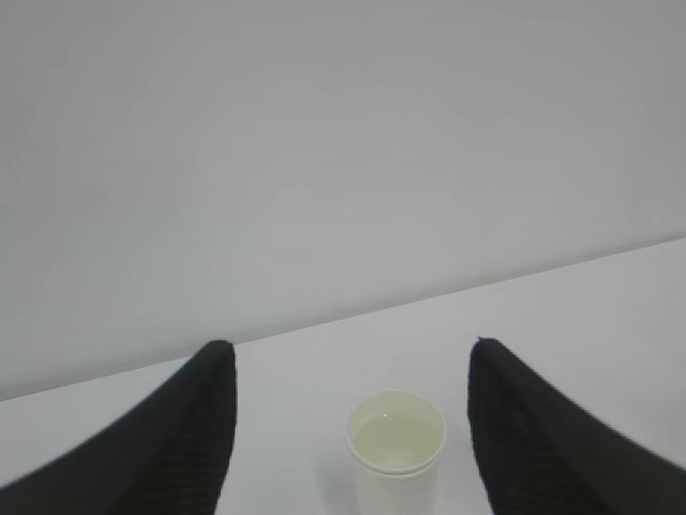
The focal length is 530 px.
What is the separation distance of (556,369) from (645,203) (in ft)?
1.098

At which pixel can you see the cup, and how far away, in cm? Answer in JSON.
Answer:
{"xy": [394, 449], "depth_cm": 39.5}

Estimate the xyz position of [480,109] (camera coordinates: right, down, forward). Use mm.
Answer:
(150, -142, 576)

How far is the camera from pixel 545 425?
8.2cm

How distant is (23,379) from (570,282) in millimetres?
655

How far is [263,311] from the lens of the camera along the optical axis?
2.034ft

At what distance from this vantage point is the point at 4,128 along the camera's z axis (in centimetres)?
44.4

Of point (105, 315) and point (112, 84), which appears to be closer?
point (112, 84)

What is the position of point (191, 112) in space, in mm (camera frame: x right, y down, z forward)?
(-138, -116, 482)

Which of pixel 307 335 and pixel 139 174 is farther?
pixel 307 335

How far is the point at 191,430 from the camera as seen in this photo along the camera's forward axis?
0.298 ft

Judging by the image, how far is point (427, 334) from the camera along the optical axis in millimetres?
602

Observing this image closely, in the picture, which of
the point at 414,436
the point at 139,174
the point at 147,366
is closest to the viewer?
the point at 414,436

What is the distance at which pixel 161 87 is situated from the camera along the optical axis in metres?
0.464

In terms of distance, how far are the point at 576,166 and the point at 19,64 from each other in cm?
59.8

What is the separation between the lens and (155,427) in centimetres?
8.2

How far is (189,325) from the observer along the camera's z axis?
0.598 meters
